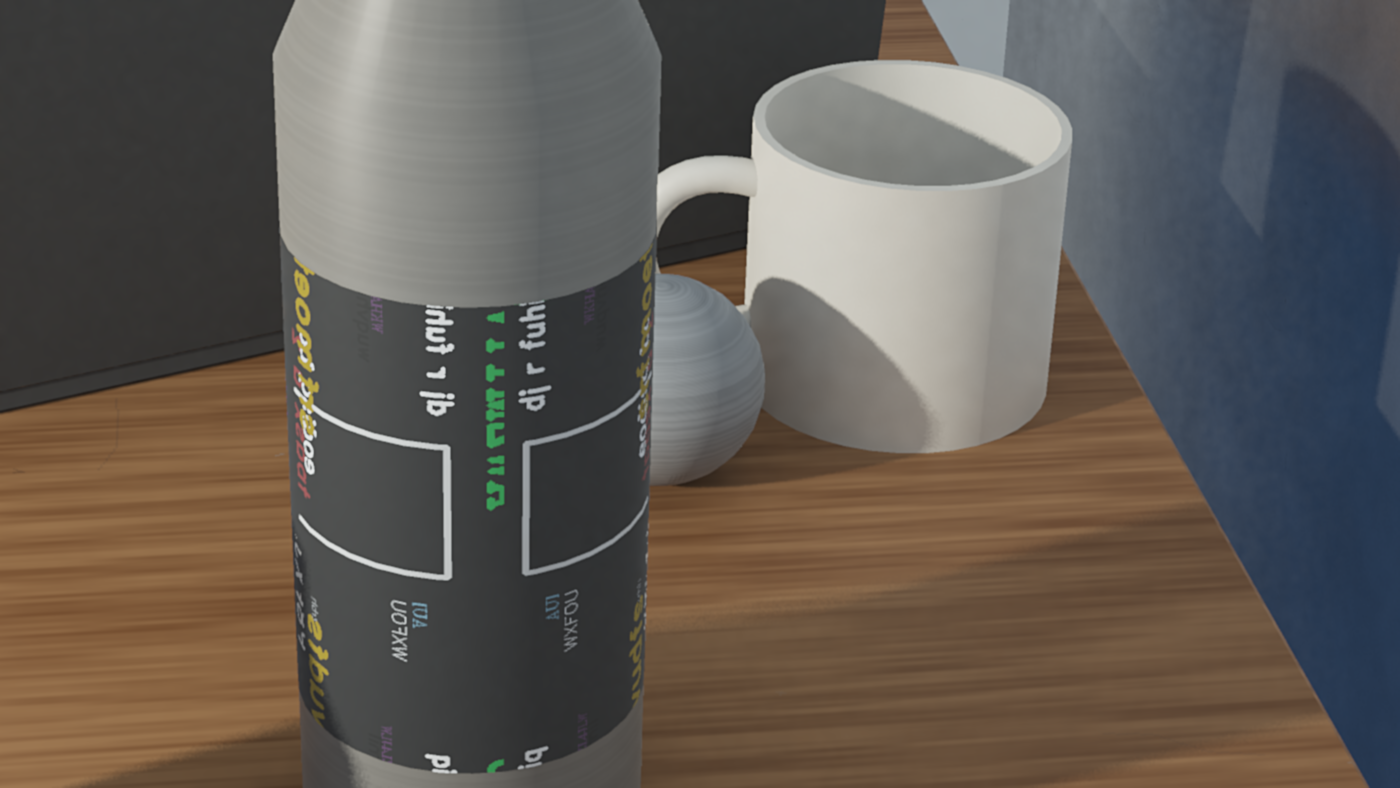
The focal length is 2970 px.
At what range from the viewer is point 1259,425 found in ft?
3.354

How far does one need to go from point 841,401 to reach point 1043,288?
0.210 feet

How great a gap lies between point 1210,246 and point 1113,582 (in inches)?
12.79

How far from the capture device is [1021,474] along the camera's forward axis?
32.04 inches

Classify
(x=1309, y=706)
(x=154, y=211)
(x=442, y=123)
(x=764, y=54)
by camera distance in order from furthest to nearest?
(x=764, y=54), (x=154, y=211), (x=1309, y=706), (x=442, y=123)

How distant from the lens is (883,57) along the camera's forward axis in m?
1.068

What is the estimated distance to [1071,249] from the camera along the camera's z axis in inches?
49.17

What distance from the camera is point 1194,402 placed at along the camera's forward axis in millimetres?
1093

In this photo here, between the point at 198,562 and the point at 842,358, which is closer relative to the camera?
the point at 198,562

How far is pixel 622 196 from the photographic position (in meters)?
0.573

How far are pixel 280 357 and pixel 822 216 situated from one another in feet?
0.559

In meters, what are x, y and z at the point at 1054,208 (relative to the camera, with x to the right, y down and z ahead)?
(0.097, -0.051, 0.810)

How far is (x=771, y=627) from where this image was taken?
74.4 cm

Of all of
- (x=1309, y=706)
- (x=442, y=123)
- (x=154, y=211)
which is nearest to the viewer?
(x=442, y=123)

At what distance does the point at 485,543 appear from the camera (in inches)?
23.36

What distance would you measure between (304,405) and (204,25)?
0.220m

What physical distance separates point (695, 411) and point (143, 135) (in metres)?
0.168

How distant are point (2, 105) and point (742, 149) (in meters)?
0.235

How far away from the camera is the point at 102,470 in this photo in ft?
2.624

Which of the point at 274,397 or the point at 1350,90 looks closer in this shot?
the point at 274,397

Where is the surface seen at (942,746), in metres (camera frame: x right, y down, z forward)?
(0.057, 0.083, 0.702)

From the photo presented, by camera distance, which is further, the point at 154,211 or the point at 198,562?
the point at 154,211

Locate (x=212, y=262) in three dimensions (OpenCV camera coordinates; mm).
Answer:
(-136, -37, 830)
